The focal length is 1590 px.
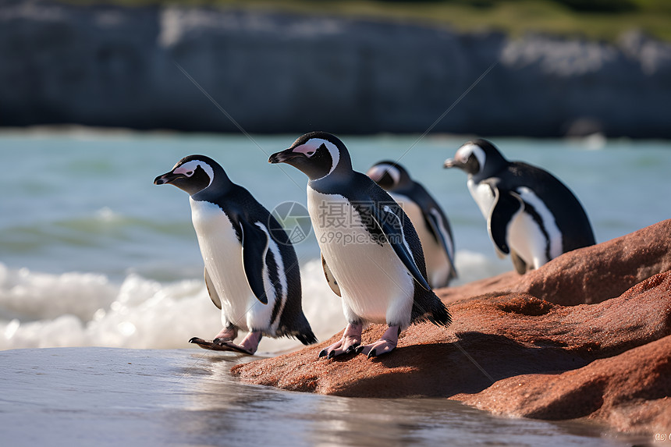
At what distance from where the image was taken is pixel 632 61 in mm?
80000

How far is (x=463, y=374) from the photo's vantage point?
567 cm

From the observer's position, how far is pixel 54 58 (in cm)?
7350

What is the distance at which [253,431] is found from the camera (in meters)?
4.49

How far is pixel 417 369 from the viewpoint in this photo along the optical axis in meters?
5.74

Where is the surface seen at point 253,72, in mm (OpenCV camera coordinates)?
(-3980, -7351, 77562)

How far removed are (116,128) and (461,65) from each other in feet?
58.8

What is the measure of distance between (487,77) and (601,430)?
75.2 m

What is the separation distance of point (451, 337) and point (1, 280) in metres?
7.27

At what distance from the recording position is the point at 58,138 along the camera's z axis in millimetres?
60500

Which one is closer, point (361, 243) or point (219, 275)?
point (361, 243)

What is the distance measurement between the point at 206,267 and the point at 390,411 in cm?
338

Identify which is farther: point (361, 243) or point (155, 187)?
point (155, 187)

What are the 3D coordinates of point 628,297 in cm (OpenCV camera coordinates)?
(117, 30, 635)

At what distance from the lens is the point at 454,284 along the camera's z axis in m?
14.5

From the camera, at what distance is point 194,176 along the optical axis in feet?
26.1

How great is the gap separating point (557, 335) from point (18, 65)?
225ft

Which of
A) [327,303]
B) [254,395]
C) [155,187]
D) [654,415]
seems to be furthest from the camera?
[155,187]

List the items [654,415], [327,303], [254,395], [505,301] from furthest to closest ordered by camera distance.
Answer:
[327,303] > [505,301] > [254,395] > [654,415]

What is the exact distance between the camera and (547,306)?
6.85 meters

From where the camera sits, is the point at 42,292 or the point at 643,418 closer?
the point at 643,418

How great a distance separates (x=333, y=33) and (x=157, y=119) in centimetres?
1029

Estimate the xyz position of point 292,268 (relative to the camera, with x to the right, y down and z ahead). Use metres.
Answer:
(-0.22, 0.23, 8.18)
